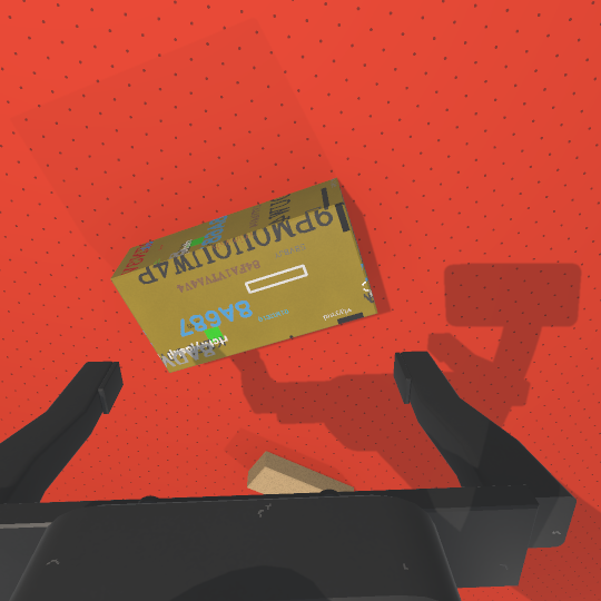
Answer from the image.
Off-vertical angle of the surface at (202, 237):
0 degrees
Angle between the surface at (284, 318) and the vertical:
90 degrees
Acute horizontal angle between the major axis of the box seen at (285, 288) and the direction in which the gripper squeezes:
18 degrees
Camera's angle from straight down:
32 degrees
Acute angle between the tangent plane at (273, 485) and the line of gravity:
90 degrees
